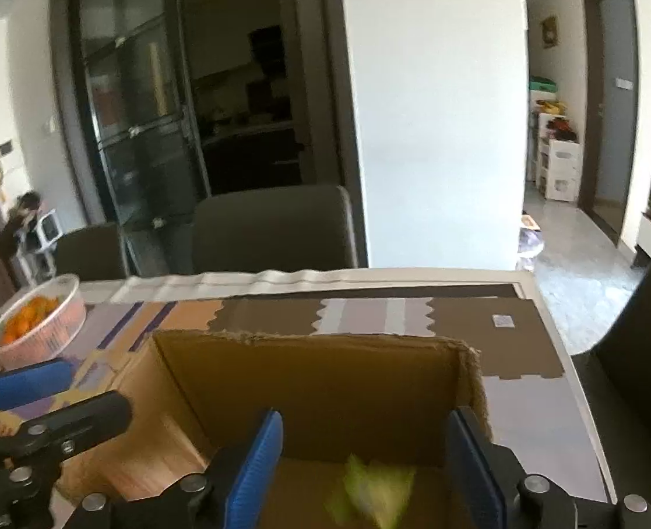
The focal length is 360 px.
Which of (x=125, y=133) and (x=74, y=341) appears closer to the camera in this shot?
(x=74, y=341)

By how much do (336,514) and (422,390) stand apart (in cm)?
13.3

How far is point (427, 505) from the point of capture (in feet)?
0.752

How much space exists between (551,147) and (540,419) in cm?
325.7

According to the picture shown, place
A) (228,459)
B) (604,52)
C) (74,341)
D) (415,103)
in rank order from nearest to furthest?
1. (228,459)
2. (74,341)
3. (415,103)
4. (604,52)

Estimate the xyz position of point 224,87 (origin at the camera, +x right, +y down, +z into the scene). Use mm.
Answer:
(-1066, -1837, 3288)

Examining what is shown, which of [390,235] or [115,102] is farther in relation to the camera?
[115,102]

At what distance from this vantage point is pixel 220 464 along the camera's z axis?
84 mm

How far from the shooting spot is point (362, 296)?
20.93 inches

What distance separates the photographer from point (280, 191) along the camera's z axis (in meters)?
0.738

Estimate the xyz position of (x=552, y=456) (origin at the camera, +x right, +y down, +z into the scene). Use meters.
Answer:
(0.204, 0.169, 0.243)

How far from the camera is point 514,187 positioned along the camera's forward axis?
45.63 inches

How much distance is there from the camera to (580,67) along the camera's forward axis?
2279 mm

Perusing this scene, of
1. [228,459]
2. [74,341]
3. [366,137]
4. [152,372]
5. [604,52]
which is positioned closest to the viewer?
[228,459]

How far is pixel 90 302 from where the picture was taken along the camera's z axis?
2.230 ft

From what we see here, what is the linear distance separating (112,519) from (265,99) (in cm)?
370.9

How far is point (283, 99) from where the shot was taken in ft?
10.683

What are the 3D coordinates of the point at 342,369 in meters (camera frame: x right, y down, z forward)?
(0.010, 0.067, 0.222)

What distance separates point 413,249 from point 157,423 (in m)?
1.235

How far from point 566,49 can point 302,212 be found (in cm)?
357.3

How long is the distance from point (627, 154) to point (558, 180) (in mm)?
783

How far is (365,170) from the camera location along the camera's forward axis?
1266 millimetres

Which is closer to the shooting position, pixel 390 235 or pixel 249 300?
pixel 249 300
